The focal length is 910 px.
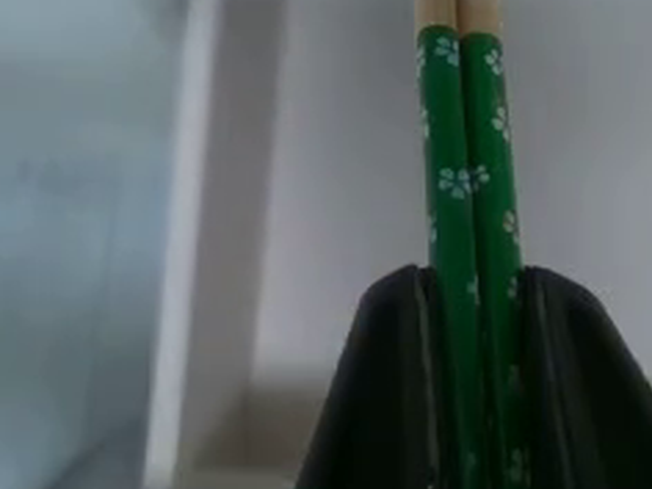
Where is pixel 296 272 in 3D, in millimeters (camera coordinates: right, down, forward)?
(-20, 22, 685)

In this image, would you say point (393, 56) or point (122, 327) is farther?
point (122, 327)

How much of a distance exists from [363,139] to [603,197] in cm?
18.5

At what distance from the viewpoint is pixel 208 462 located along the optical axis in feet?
1.925

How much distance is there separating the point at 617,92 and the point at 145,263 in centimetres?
62.7

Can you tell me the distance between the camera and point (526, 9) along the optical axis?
0.674m

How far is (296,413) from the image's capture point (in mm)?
666

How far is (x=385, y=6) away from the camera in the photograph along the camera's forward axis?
0.707 m

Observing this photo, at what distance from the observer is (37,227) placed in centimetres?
114.5

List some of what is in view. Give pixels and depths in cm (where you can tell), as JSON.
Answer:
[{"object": "open drawer", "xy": [189, 238], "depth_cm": 55.1}, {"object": "chopsticks", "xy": [459, 153]}]

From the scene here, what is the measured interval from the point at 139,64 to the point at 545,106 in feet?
0.973

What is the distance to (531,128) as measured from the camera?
2.158 ft

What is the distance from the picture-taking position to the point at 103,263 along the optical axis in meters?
1.116

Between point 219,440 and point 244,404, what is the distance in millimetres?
52

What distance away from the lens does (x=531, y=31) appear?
2.202ft

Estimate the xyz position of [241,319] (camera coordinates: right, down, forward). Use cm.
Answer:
(-5.8, 5.4, 64.5)
